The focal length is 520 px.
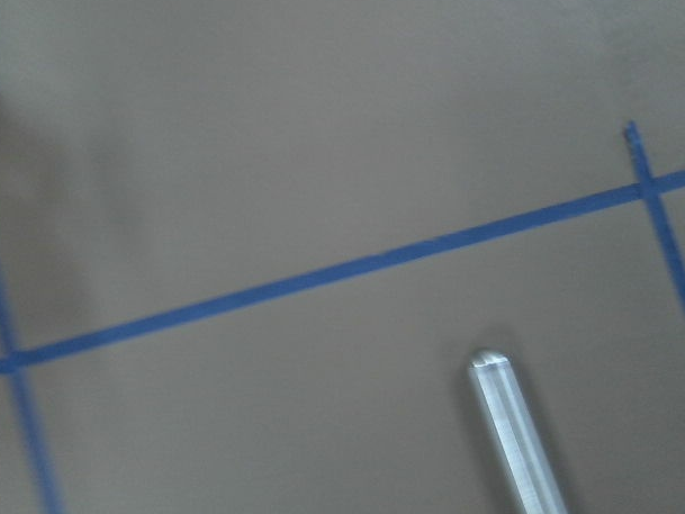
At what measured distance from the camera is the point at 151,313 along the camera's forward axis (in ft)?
0.99

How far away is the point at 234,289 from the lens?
302 mm

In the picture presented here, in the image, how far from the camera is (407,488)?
0.29m

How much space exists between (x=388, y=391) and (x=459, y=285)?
0.237 feet

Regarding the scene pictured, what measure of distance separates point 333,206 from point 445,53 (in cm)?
11.1

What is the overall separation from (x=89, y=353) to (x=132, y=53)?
179 millimetres

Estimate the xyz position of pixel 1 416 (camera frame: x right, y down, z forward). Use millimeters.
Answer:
(-198, 93, 303)

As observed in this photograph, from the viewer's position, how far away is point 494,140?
302 mm

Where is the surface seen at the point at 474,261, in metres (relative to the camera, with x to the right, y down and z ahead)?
(0.075, 0.003, 0.298)

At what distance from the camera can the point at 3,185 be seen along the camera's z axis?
1.013 feet

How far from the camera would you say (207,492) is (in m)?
0.30

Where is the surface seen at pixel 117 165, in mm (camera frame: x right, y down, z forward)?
(-132, -53, 307)

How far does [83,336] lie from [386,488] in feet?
0.64

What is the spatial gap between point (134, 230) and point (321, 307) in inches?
4.63

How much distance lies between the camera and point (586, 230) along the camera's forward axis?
11.77 inches

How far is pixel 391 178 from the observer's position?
0.30 m

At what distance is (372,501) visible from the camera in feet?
0.97

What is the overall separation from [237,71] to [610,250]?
0.785ft
